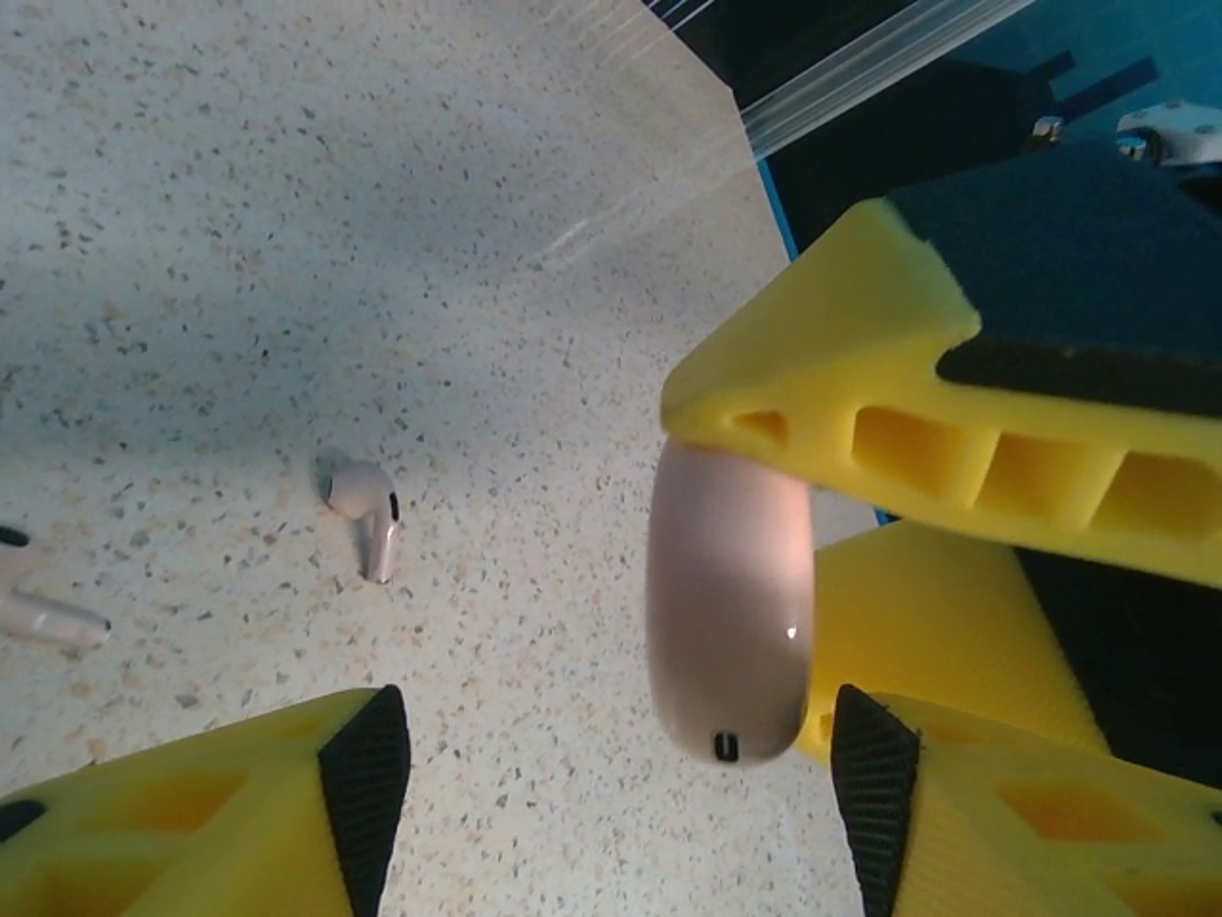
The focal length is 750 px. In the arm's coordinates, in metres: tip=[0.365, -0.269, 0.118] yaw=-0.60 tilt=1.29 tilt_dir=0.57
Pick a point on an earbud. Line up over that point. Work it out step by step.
Earbud: pixel (363, 488)
Going straight down, the gripper lands at: (189, 812)
Error right in the image ≈ 0.013 m
Error up in the image ≈ 0.079 m
Image right, in the arm's axes = (cos(yaw), sin(yaw)) = (cos(-0.60), sin(-0.60)) = (0.825, -0.565)
Image up, in the arm's axes = (-sin(yaw), cos(yaw)) = (0.565, 0.825)
Move = error right * image right + error up * image up = 0.013 * (0.825, -0.565) + 0.079 * (0.565, 0.825) = (0.055, 0.058) m
Goal = tip + move = (0.365, -0.269) + (0.055, 0.058) = (0.420, -0.211) m
Length of the move = sqrt(0.055^2 + 0.058^2) = 0.080 m
Lined up before moving (within 0.02 m)? 0.080 >= 0.02, so no
